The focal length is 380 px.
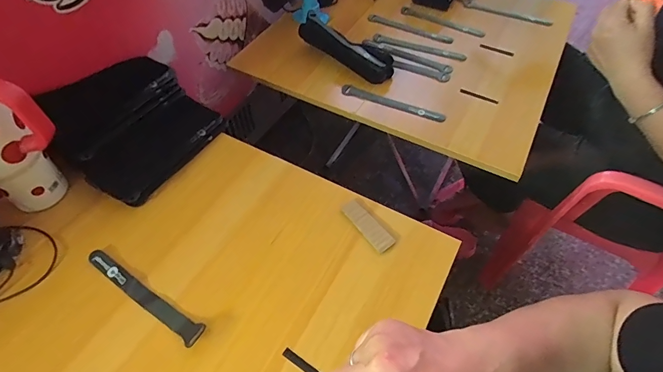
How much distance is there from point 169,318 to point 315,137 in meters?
0.850

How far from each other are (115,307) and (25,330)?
10.1 centimetres

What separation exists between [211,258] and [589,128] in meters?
0.773

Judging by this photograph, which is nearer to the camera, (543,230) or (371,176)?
(543,230)

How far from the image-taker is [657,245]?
72.2 cm

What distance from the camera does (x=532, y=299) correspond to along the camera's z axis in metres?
1.062

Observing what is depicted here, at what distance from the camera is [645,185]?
0.614 m

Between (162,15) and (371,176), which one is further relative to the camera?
(371,176)

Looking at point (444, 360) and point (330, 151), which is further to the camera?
point (330, 151)

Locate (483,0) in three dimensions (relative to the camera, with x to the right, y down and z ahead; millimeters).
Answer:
(389, -474, 964)

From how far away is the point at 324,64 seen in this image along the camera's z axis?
0.760 meters

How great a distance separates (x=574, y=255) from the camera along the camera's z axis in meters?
1.117

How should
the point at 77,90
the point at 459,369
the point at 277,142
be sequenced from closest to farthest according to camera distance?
the point at 459,369
the point at 77,90
the point at 277,142

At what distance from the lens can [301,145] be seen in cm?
122.8

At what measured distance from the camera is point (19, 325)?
0.442 metres

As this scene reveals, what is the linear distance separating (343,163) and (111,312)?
2.904 ft

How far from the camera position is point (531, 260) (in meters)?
1.126

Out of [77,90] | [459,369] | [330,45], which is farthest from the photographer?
[330,45]

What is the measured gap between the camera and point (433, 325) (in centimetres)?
90.9

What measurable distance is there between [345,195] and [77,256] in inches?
14.09

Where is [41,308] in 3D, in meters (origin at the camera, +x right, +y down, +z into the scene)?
(-0.349, 0.147, 0.453)

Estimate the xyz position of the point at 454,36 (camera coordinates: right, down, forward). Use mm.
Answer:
(286, -347, 876)

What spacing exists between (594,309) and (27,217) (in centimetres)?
68.2
